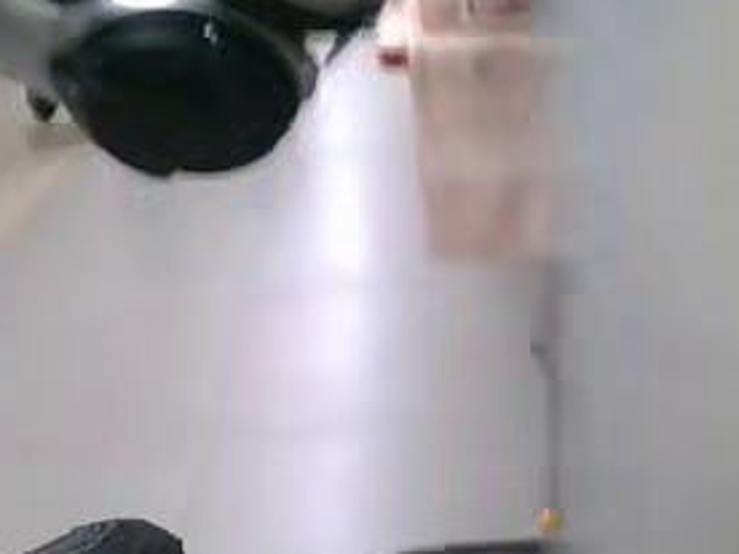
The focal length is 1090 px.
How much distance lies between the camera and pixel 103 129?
0.32m

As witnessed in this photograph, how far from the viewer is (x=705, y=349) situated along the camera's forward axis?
9.7 cm

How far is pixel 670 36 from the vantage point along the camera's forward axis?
0.297 ft

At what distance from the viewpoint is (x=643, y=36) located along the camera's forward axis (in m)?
0.09

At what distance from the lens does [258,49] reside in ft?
1.02

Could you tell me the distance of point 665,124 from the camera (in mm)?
92

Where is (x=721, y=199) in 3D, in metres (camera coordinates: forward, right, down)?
(0.092, 0.030, -0.007)

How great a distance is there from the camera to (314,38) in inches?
12.66

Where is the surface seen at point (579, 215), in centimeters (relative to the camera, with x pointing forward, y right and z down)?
(10.1, 2.0, -0.6)

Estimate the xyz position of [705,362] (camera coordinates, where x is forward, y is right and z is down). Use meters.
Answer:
(0.097, 0.031, 0.008)

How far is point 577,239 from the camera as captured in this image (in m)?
0.10

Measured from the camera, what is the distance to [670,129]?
0.09 metres
